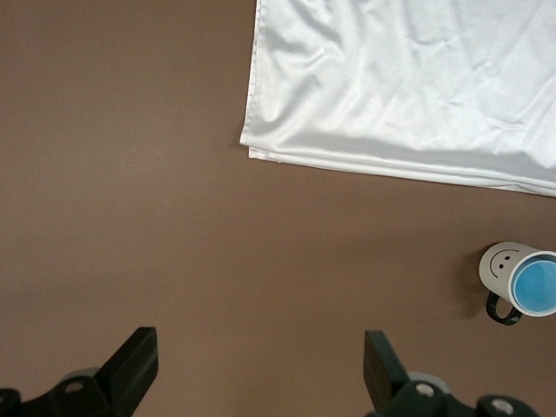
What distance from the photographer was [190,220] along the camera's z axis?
0.564 meters

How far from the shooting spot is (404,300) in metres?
0.576

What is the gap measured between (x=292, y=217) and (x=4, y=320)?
508 mm

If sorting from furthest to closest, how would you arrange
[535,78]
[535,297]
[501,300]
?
[501,300]
[535,78]
[535,297]

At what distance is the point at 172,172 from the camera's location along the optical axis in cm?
55.5

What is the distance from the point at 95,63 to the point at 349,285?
0.524 metres

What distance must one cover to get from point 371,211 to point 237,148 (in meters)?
0.233

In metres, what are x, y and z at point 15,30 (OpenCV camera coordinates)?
(-0.392, -0.265, 0.534)

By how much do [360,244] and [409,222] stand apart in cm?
8.6

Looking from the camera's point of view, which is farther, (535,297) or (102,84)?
(102,84)

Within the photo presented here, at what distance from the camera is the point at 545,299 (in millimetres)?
489

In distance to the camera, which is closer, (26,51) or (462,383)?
(26,51)

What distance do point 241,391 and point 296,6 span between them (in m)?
0.622

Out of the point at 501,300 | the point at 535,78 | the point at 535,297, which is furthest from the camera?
the point at 501,300

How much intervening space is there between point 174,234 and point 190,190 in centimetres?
7.5

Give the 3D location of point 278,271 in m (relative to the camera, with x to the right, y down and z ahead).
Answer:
(0.001, 0.102, 0.572)

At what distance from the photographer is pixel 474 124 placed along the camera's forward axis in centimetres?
53.8

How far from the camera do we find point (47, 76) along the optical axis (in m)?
0.540

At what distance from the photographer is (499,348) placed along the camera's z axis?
0.584 metres

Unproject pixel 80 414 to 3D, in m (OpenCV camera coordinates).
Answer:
(-0.050, 0.053, 0.090)

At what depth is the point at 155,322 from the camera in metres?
0.585

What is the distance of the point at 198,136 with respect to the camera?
0.548 meters

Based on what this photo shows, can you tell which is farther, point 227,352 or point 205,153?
point 227,352
